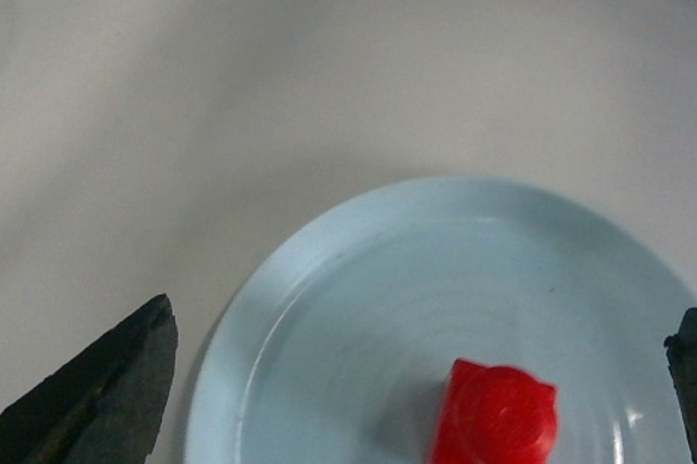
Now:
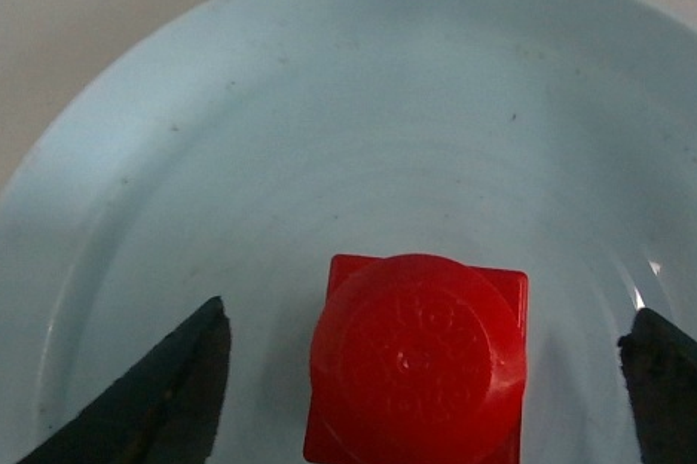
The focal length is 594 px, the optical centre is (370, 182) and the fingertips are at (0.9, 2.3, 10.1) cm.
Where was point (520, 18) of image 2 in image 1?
[563, 230]
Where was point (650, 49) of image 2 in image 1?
[638, 265]
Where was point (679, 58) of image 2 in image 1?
[655, 275]
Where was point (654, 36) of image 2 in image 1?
[641, 258]
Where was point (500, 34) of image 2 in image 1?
[549, 237]
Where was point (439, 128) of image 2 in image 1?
[505, 288]
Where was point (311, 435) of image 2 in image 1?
[437, 452]
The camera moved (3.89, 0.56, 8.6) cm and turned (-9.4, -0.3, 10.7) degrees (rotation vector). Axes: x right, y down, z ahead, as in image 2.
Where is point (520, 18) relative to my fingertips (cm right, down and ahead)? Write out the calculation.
Same point in image 1: (563, 230)
Lens distortion: small
Without the rotation = (563, 230) rotated by (9.4, 0.3, -10.7) degrees = (564, 96)
Parallax in y = 96 - 18 = 78 px
Pixels from centre = 96 - 182 = -86 px
Depth = (focal length * move down - pixels from centre * move ahead) / parallax = (594 * 0.56 - (-86) * 8.6) / 78 = (332.64 - (-739.6)) / 78 = 1072.24 / 78 = 13.7 cm
Right of the camera = (x - centre x) * depth / focal length = (520 - 370) * 13.7 / 594 = 3.5 cm
Down from the camera = (y - centre y) * depth / focal length = (18 - 182) * 13.7 / 594 = -3.8 cm
From the fingertips = (right, down, depth) - fingertips = (3.5, -3.8, 13.7) - (0.9, 2.3, 10.1) = (2.6, -6.1, 3.6) cm
Would closing now pinch that exact spot? no
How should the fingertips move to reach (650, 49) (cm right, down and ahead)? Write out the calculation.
Same point in image 1: (638, 265)
Lens distortion: small
Without the rotation = (638, 265) rotated by (9.4, 0.3, -10.7) degrees = (643, 116)
Parallax in y = 116 - 49 = 67 px
Pixels from centre = 116 - 182 = -66 px
Depth = (focal length * move down - pixels from centre * move ahead) / parallax = (594 * 0.56 - (-66) * 8.6) / 67 = (332.64 - (-567.6)) / 67 = 900.24 / 67 = 13.4 cm
Right of the camera = (x - centre x) * depth / focal length = (650 - 370) * 13.4 / 594 = 6.3 cm
Down from the camera = (y - centre y) * depth / focal length = (49 - 182) * 13.4 / 594 = -3.0 cm
From the fingertips = (right, down, depth) - fingertips = (6.3, -3.0, 13.4) - (0.9, 2.3, 10.1) = (5.4, -5.3, 3.3) cm
Would closing now pinch that exact spot? no
